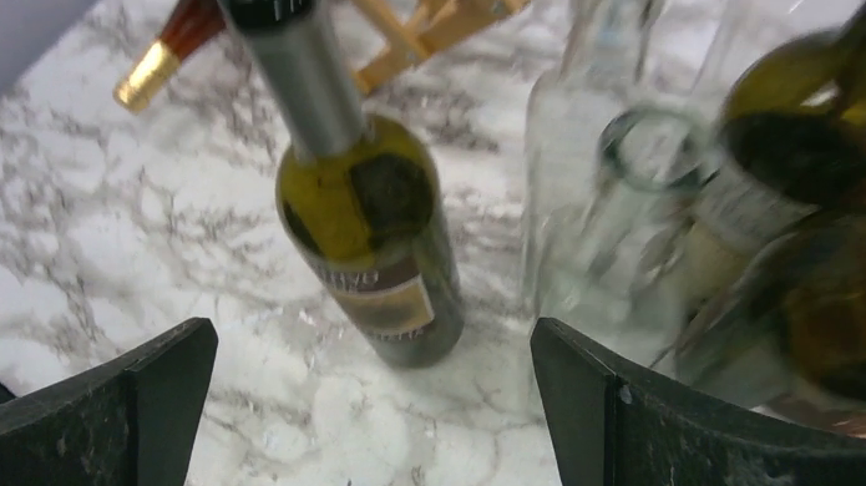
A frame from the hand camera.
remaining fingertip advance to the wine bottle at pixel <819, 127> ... 79 millimetres
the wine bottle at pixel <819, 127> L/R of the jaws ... right
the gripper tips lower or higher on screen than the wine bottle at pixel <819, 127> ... lower
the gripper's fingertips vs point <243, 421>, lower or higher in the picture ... higher
